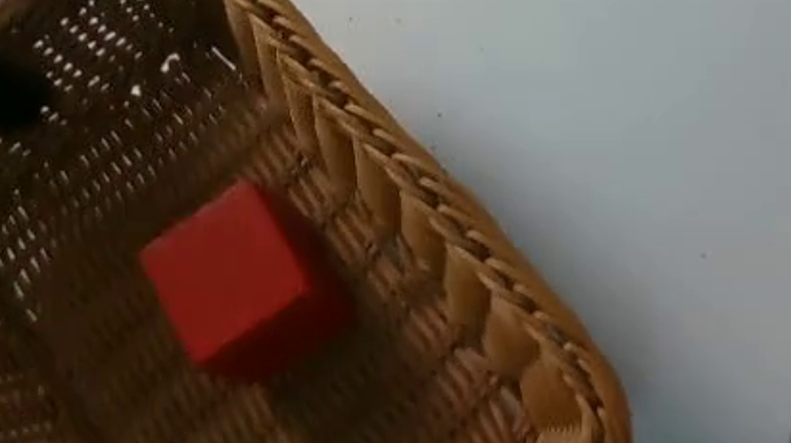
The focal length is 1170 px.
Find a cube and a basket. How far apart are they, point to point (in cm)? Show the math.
Cube: at (237, 277), depth ≈ 42.4 cm
Basket: at (402, 190), depth ≈ 40.3 cm
Offset in the image plane ≈ 6.9 cm
Depth offset = 42.4 - 40.3 = 2.1 cm
Distance = √(offset in the image plane² + depth offset²) = √(6.9² + 2.1²) = 7.2 cm
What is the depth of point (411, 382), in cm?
45.1
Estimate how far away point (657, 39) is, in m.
0.514
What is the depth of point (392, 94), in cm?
52.9
